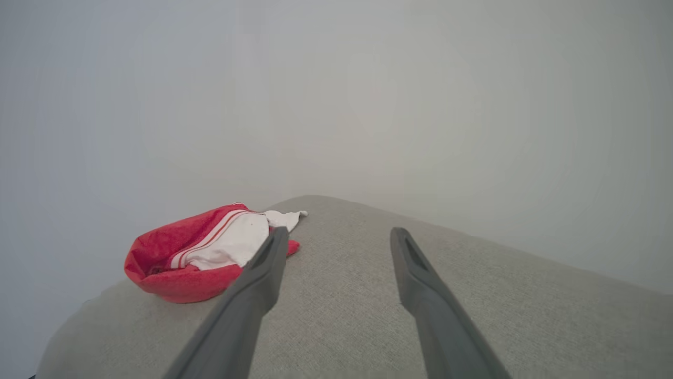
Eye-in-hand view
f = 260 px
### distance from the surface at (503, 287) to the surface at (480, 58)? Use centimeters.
About 29.1 cm.

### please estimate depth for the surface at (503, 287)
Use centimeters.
About 26.4 cm.

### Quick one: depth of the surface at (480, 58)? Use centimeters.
About 34.6 cm.

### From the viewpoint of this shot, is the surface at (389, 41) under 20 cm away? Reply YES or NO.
NO.

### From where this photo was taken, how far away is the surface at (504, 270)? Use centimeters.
About 28.5 cm.

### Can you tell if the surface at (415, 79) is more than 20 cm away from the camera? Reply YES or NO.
YES.

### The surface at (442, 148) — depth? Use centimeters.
About 42.8 cm.

